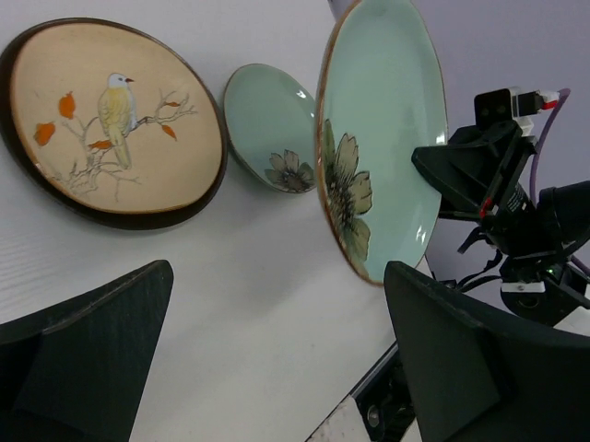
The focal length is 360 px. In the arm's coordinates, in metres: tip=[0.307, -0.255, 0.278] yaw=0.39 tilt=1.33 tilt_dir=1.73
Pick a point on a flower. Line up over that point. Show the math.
Flower: pixel (293, 179)
Going straight down, the gripper lands at: (98, 316)
Error right in the image ≈ 0.221 m
Error up in the image ≈ 0.211 m
Image right, in the arm's axes = (cos(yaw), sin(yaw)) = (cos(0.39), sin(0.39)) = (0.925, 0.380)
Image up, in the arm's axes = (-sin(yaw), cos(yaw)) = (-0.380, 0.925)
Move = error right × image right + error up × image up = 0.221 × (0.925, 0.380) + 0.211 × (-0.380, 0.925) = (0.124, 0.279) m
Goal = tip + move = (0.307, -0.255) + (0.124, 0.279) = (0.431, 0.024) m
Distance to move = √(0.124² + 0.279²) = 0.305 m
Lined up to begin with (within 0.02 m)? 0.305 ≥ 0.02, so no
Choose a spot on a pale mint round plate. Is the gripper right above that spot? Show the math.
Pale mint round plate: pixel (269, 110)
Going straight down, the gripper lands at: (98, 316)
Error right in the image ≈ 0.177 m
Error up in the image ≈ 0.313 m
Image right, in the arm's axes = (cos(yaw), sin(yaw)) = (cos(0.39), sin(0.39)) = (0.925, 0.380)
Image up, in the arm's axes = (-sin(yaw), cos(yaw)) = (-0.380, 0.925)
Move = error right × image right + error up × image up = 0.177 × (0.925, 0.380) + 0.313 × (-0.380, 0.925) = (0.045, 0.357) m
Goal = tip + move = (0.307, -0.255) + (0.045, 0.357) = (0.352, 0.102) m
Distance to move = √(0.045² + 0.357²) = 0.360 m
Lined up (within 0.02 m)? 0.360 ≥ 0.02, so no
